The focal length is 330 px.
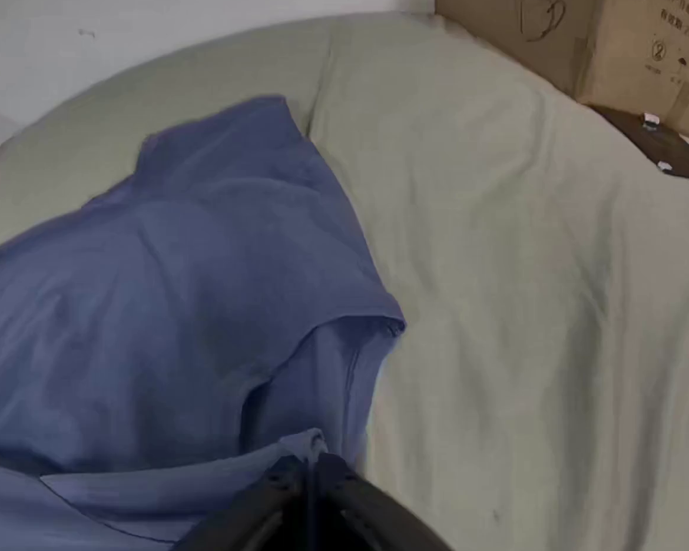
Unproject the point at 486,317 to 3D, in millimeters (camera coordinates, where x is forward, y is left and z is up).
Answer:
(185, -84, -22)

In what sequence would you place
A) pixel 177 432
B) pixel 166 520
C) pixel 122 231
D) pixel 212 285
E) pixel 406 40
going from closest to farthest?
pixel 166 520
pixel 177 432
pixel 212 285
pixel 122 231
pixel 406 40

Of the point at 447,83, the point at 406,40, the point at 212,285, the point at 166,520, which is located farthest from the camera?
the point at 406,40

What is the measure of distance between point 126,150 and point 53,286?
21.9 centimetres

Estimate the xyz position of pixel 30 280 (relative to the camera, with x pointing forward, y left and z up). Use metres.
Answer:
(0.216, 0.286, 0.007)

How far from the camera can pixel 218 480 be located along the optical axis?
4.85 inches

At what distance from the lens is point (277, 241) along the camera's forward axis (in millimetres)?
208

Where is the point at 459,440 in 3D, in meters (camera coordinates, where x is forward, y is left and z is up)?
(0.145, -0.059, -0.078)

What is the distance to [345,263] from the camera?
192 millimetres

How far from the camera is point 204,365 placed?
0.554 ft

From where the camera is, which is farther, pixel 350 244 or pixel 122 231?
pixel 122 231

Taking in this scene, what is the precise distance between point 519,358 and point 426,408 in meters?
0.063

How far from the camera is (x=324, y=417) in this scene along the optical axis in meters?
0.148

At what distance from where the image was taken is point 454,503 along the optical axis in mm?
127

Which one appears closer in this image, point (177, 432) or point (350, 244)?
point (177, 432)

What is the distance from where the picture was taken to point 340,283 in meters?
0.182

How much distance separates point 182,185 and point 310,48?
1.329 ft

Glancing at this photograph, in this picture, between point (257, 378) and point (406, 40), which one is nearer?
point (257, 378)

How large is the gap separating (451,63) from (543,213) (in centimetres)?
33.9

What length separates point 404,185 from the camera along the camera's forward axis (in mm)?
256

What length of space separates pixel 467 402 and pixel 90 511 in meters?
0.211

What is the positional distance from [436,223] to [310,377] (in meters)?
0.138

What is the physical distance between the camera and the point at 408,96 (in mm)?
355
